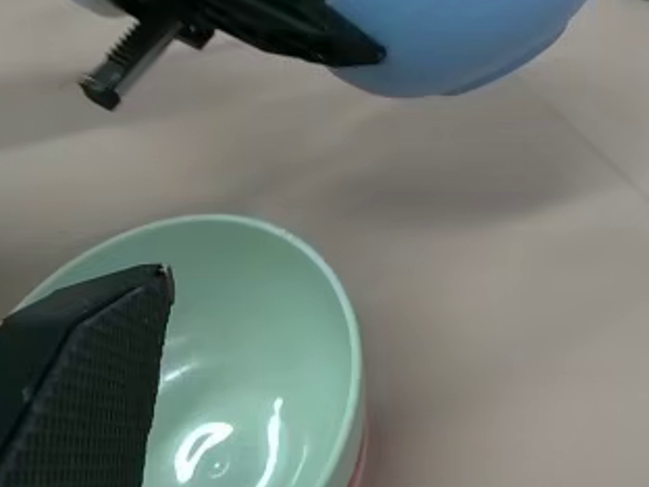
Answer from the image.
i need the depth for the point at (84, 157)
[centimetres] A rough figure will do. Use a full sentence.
Seen from the camera, the point at (84, 157) lies at a depth of 44 centimetres.

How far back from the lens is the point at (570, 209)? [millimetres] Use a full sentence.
Relative to the camera, the point at (570, 209) sits at a depth of 420 millimetres.

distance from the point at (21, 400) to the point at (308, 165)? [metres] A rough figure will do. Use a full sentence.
The vector from the point at (21, 400) to the point at (308, 165) has a length of 0.37 metres.

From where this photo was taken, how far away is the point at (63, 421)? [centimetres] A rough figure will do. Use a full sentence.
The estimated depth of the point at (63, 421) from the camera is 7 centimetres.

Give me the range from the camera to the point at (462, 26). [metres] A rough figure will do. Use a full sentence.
The point at (462, 26) sits 0.29 metres from the camera.

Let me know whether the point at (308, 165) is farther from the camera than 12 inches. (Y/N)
Y

